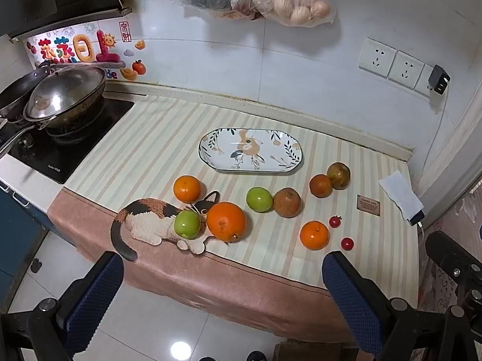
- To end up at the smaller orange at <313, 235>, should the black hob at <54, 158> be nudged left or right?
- Right.
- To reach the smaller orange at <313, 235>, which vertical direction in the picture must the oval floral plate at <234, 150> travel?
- Down.
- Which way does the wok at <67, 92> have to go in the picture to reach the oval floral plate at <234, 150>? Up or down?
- Down.
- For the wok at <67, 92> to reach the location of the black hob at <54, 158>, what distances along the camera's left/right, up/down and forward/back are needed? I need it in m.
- Left 0.082 m, down 0.196 m and forward 0.066 m.
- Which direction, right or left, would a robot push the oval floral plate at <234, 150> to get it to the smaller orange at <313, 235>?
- Right.
